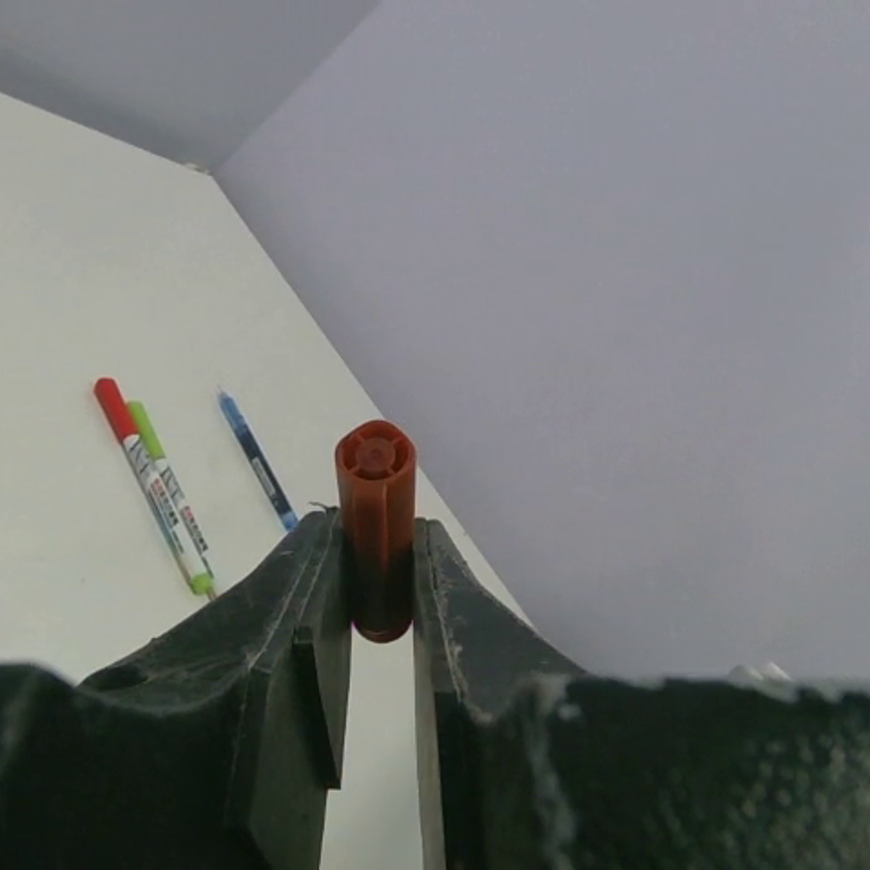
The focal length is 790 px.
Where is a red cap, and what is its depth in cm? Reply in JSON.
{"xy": [376, 452], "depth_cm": 12.1}
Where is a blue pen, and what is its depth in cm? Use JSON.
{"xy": [227, 403], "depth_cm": 56.6}
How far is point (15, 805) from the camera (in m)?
0.03
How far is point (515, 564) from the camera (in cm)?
81.1
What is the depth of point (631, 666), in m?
0.78
